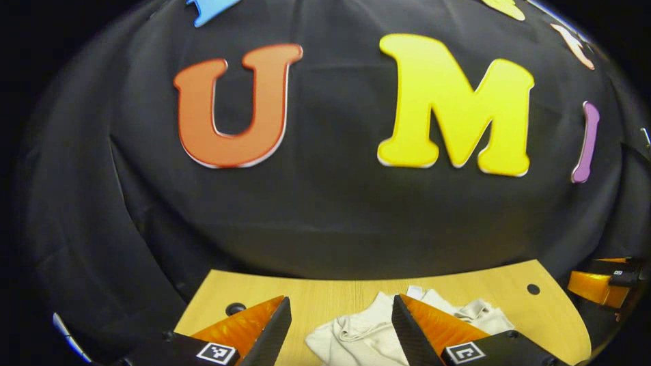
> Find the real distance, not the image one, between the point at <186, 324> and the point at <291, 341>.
255 mm
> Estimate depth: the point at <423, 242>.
406 mm
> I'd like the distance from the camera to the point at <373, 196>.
406 mm
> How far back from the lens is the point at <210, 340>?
61 mm
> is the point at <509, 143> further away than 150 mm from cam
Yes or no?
yes
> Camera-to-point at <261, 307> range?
103 mm
